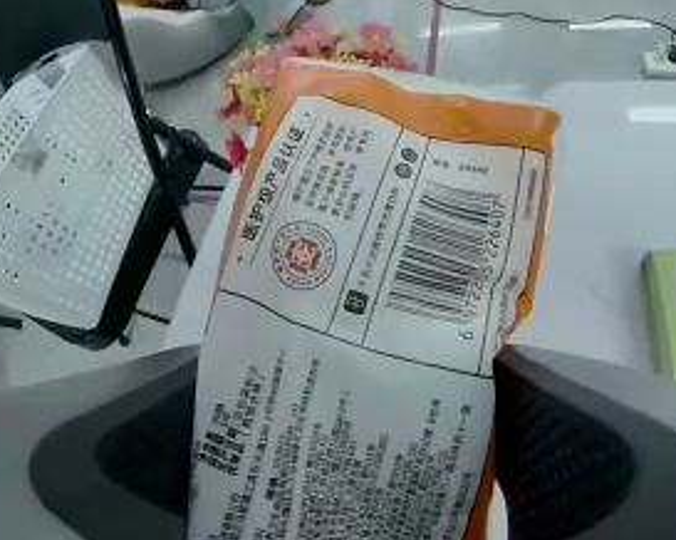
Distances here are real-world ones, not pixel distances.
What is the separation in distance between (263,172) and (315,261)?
1.08 inches

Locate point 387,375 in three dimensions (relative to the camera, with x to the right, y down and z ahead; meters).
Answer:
(0.010, 0.023, 0.083)

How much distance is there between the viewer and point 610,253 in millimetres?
280

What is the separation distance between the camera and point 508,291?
0.282ft

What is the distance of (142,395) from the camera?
85mm

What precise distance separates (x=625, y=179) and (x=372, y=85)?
32.7 cm

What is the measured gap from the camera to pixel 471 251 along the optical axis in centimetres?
8.7

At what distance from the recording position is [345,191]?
9.1cm

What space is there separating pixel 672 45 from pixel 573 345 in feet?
3.44

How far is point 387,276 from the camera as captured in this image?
8.6 cm

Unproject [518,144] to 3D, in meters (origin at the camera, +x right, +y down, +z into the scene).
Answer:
(0.048, -0.031, 0.089)

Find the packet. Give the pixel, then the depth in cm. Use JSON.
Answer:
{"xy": [365, 360], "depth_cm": 8.3}

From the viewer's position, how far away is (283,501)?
0.284ft

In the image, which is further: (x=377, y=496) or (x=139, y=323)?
(x=139, y=323)

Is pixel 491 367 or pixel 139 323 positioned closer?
pixel 491 367

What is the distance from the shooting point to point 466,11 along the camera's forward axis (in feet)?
3.39

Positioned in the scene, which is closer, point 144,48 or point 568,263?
point 568,263

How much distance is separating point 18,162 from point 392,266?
1.493ft
